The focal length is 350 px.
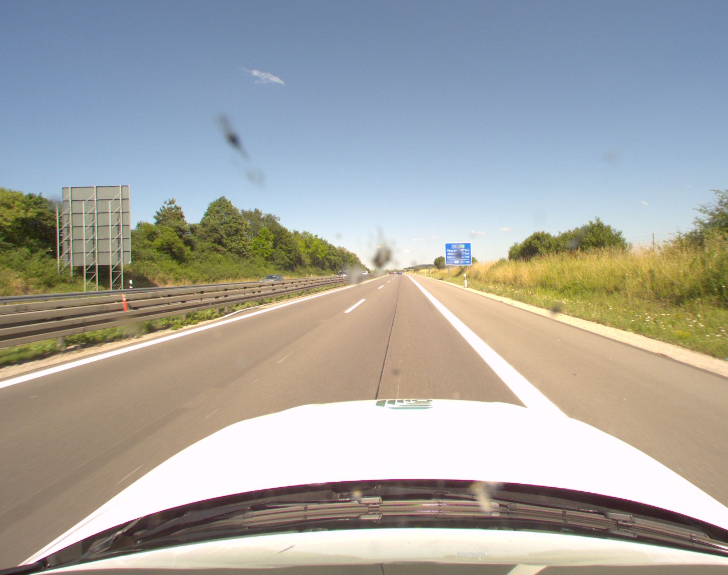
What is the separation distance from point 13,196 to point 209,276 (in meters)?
20.7

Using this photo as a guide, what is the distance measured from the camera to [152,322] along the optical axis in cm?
1068

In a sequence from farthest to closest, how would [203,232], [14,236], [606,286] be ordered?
[203,232]
[14,236]
[606,286]

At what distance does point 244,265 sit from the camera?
197 ft

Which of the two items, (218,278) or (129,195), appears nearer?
(129,195)

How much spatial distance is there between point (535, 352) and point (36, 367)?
866cm

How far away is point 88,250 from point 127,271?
6244mm

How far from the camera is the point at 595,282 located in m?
12.7

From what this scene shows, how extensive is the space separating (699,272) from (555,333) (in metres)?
5.46

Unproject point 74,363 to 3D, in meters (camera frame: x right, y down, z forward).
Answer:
(-5.00, 1.30, 6.78)

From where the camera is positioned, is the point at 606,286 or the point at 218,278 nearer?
the point at 606,286

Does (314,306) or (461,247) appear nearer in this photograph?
(314,306)

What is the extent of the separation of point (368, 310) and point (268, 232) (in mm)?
62596

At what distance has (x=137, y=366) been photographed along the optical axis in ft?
20.6

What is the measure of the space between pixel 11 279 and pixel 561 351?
31.4 metres

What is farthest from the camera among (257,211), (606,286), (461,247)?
(257,211)

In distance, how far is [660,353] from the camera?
543 cm

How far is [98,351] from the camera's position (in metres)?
8.07

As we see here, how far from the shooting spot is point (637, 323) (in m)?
8.06

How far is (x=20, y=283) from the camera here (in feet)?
78.2

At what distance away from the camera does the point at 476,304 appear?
14062 millimetres

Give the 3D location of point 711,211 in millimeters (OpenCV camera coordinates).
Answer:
(12683, -2729, 11277)

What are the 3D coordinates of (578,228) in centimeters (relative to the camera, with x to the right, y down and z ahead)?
(1324, -354, 1995)
